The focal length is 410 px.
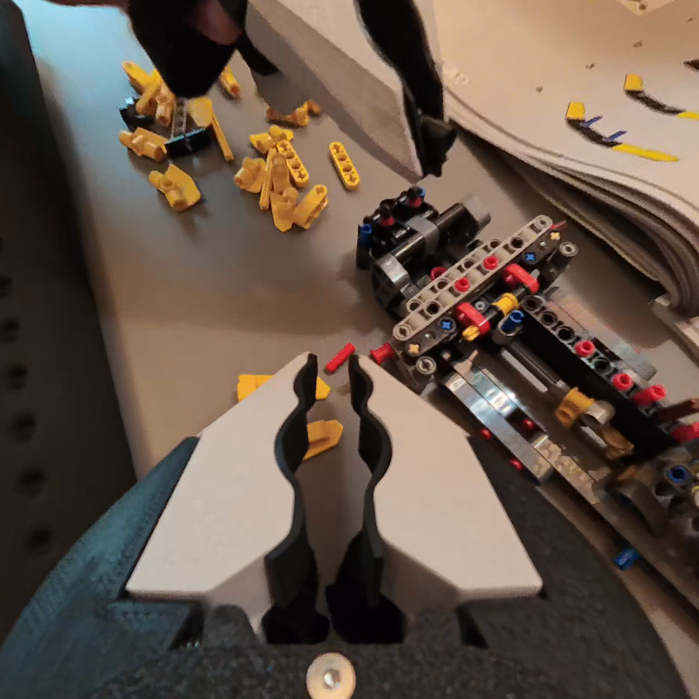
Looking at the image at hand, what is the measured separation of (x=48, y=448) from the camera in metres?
0.140

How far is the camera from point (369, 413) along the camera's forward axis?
10.2cm

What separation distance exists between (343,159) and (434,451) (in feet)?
0.623

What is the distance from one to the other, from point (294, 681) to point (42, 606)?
0.135ft

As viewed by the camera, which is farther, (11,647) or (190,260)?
(190,260)

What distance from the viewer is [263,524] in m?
0.070

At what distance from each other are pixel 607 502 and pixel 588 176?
0.141 meters

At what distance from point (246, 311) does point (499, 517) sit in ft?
0.489

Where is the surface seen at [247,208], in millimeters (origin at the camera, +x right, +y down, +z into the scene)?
(-53, -71, 219)

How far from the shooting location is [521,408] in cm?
16.3

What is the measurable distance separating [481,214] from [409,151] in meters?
0.063

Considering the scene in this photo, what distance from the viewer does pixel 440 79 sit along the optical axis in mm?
133

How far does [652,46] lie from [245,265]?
276 mm

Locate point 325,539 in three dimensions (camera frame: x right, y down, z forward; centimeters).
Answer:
(-0.9, 7.3, 14.7)

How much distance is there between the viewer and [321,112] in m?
0.250

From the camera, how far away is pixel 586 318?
0.180 metres

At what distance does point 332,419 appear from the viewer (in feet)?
0.543

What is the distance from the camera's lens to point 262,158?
235 millimetres

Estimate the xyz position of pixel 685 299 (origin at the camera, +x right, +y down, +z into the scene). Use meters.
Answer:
(0.142, -0.019, 0.179)
